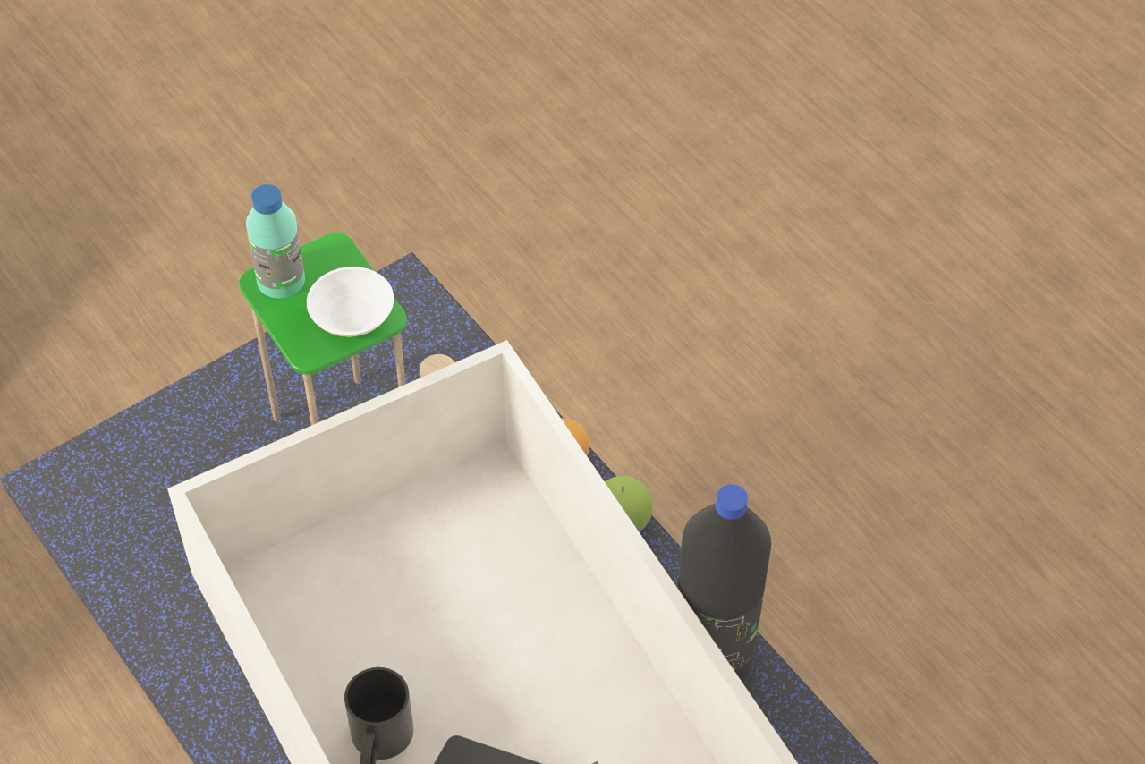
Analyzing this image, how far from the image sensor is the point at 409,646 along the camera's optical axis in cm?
216.9

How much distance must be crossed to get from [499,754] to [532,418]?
0.377 meters

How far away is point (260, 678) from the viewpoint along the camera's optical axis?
2.021 m

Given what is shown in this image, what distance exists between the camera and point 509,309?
130.54 inches

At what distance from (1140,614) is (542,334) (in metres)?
1.032

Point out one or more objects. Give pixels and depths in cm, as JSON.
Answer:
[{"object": "bottle", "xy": [726, 573], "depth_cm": 195.1}]

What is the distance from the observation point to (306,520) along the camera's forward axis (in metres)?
2.239

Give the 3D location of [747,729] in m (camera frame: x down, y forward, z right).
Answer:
(0.338, 1.958, 0.170)

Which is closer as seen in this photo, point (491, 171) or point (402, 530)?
point (402, 530)

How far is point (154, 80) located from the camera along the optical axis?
362.8 cm

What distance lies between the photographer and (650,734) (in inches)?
82.95

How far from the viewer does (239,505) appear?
7.064 ft

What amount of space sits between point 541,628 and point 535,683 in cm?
6.7

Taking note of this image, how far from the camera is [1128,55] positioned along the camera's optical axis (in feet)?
12.061

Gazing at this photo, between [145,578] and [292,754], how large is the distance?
30.3 cm

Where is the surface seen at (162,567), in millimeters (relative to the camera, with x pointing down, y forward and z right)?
(206, 2230, -455)

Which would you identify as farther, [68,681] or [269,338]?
[68,681]
